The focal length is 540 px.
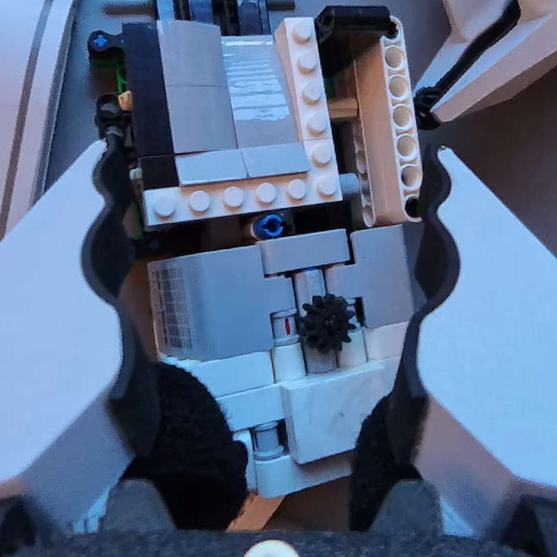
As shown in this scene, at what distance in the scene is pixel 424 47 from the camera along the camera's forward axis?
0.208 m

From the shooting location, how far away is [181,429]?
0.354 ft

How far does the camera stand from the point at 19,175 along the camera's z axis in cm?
15.7

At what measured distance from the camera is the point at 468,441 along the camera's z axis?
0.069 m

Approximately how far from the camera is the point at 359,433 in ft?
0.443

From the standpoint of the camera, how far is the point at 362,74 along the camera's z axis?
0.482ft

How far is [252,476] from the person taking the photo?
0.138m
